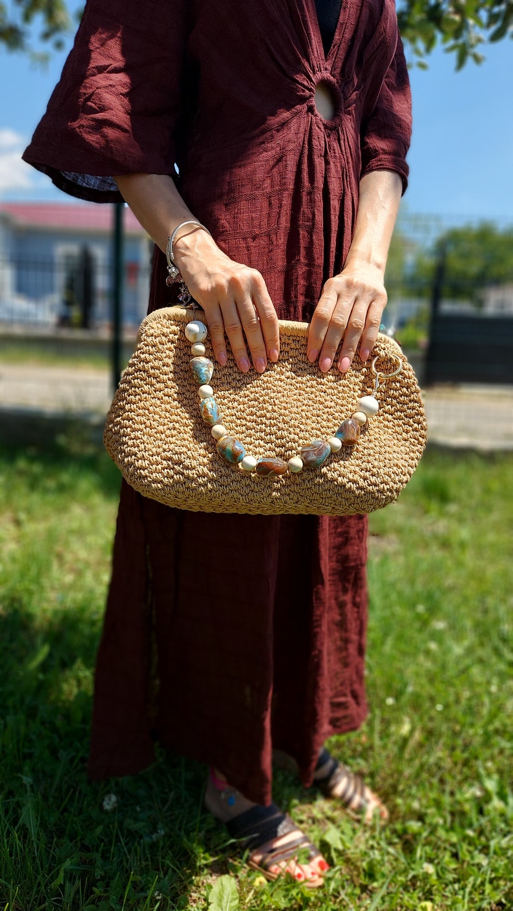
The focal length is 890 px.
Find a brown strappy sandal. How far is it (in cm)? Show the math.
Pixel: (266, 838)
Edges: (235, 816), (322, 878)
Size in pixels = √((322 − 235)² + (878 − 816)²) = 107 px
True size ≈ 13.4 cm
Distance from the camera = focal length × true size / size in pixels = 890 × 13.4 / 107 = 111.5 cm
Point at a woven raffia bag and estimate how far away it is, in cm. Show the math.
Pixel: (262, 427)
Edges: (109, 413), (424, 441)
Size in pixels = √((424 − 109)² + (441 − 413)²) = 316 px
True size ≈ 31.9 cm
Distance from the camera = focal length × true size / size in pixels = 890 × 31.9 / 316 = 89.8 cm
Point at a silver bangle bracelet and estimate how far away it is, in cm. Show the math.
Pixel: (175, 268)
Edges: (179, 300), (182, 221)
Size in pixels = √((182 − 179)² + (300 − 221)²) = 79 px
True size ≈ 8.1 cm
Distance from the camera = focal length × true size / size in pixels = 890 × 8.1 / 79 = 91.3 cm
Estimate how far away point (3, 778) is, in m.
1.117
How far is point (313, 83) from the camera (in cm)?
95.6
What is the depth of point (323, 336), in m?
0.913
